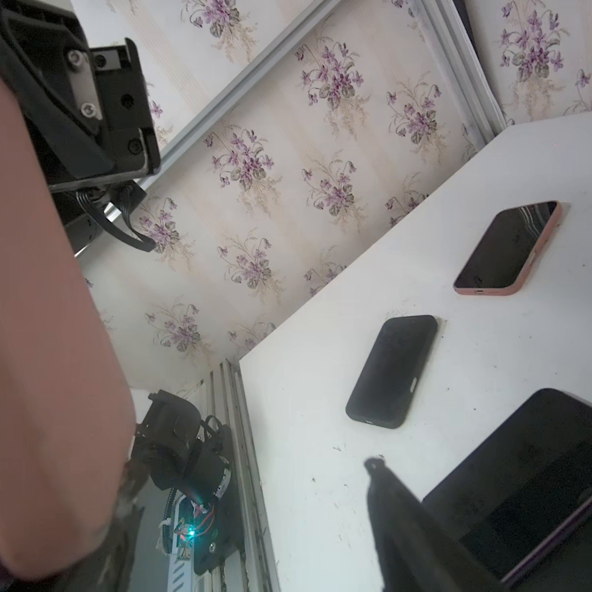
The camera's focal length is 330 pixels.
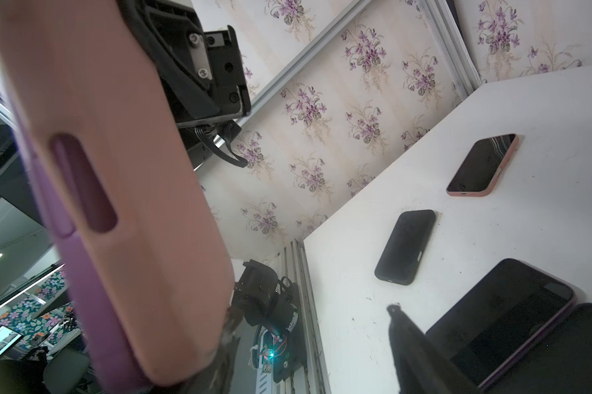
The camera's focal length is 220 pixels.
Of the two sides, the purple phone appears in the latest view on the right.
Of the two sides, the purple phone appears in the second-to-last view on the right.
